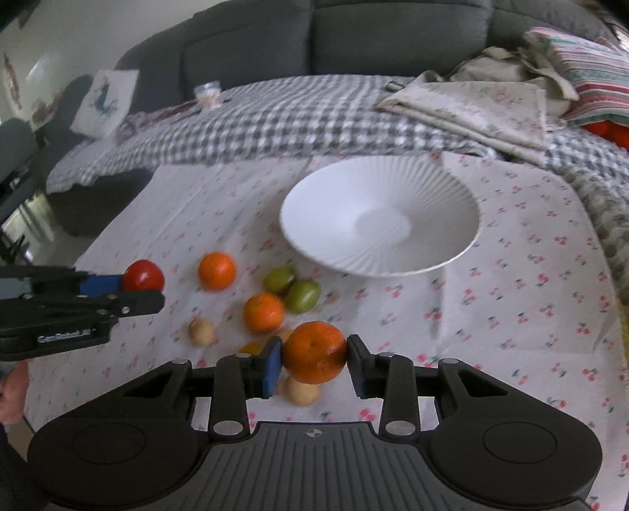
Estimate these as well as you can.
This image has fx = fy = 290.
At what distance from the camera does the spot at pixel (348,274) appear? No need to be exact. Reply in plain English.
29 cm, roughly.

How far from the camera would you say the spot at pixel (386,42) is? No need to be exact. Reply in plain English.
It's roughly 67 cm from the lens.

Please tell me the depth of the spot at pixel (86,202) as seen from the camera. No need to be exact. Reply in plain English.
About 84 cm from the camera.

